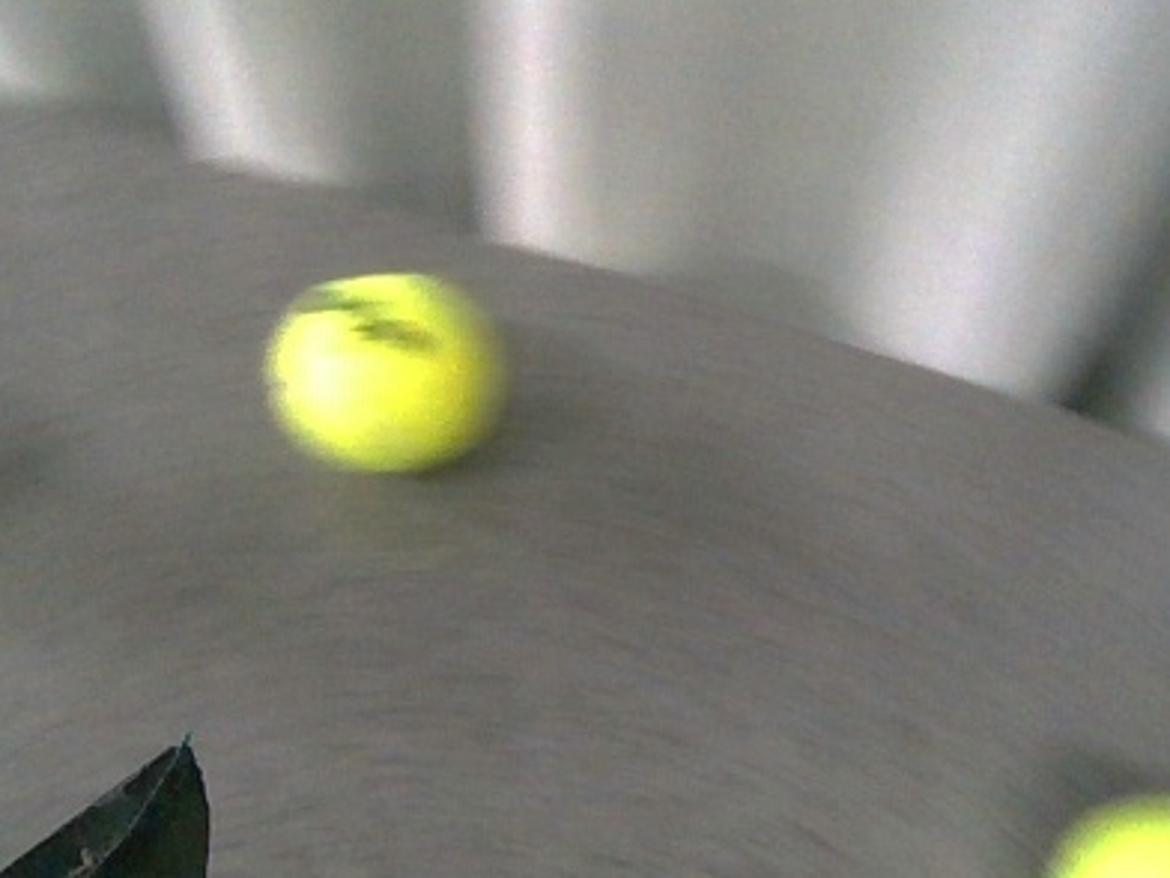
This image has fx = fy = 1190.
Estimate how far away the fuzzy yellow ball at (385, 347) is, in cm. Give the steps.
Actual size ~ 6.5 cm
Edges: (385, 276), (385, 470)
Apparent size = 470 - 276 = 194 px
Distance from the camera = focal length * actual size / apparent size = 1190 * 6.5 / 194 = 39.9 cm
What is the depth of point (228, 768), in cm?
36.6
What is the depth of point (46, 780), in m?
0.364
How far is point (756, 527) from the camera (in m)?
0.424
